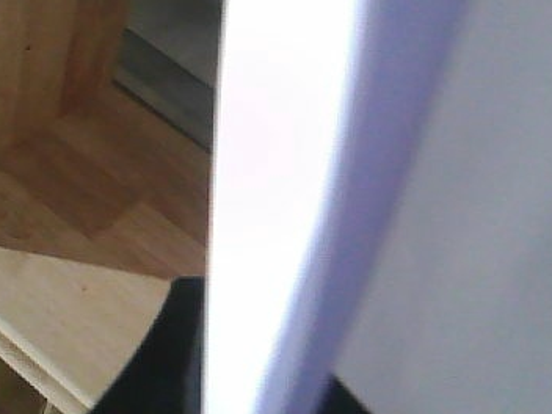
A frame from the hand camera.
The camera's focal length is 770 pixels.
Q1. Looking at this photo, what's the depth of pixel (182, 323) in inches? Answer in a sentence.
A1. It's 3.9 inches away.

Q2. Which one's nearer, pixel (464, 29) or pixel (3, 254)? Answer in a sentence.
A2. The nearer one is pixel (464, 29).

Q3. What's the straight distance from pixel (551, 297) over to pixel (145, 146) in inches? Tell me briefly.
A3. About 19.1 inches, straight-line.

